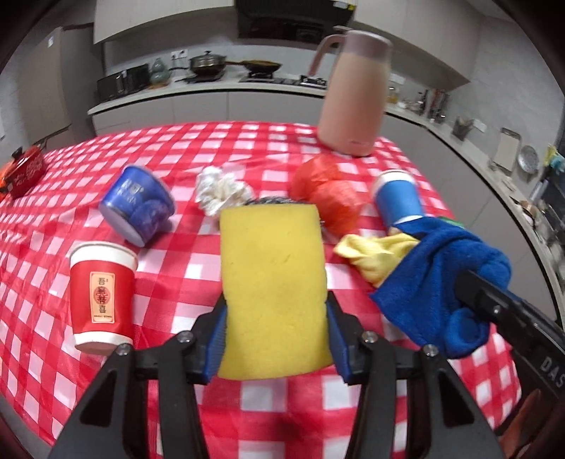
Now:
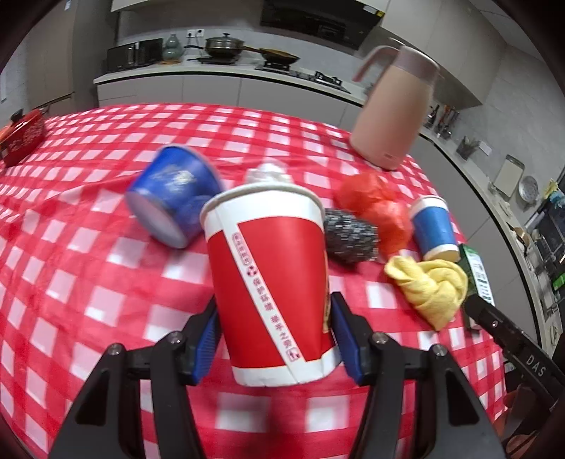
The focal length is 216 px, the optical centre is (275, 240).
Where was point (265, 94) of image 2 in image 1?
[252, 105]
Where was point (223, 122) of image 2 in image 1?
[195, 138]
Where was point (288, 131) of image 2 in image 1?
[255, 136]
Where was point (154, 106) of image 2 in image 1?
[138, 131]
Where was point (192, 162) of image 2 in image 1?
[143, 177]
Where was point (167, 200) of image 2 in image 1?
[123, 209]
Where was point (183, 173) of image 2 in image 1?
[135, 186]
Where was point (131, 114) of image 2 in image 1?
[117, 142]
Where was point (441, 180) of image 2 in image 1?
[438, 166]
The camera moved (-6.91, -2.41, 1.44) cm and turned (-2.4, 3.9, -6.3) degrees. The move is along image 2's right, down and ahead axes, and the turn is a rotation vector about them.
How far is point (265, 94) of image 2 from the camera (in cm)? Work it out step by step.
In image 1: (252, 105)
Lens distortion: too large to triangulate
Estimated depth ≈ 126.3 cm
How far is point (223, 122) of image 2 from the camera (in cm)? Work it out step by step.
In image 1: (195, 138)
Lens distortion: too large to triangulate
Estimated depth ≈ 35.9 cm
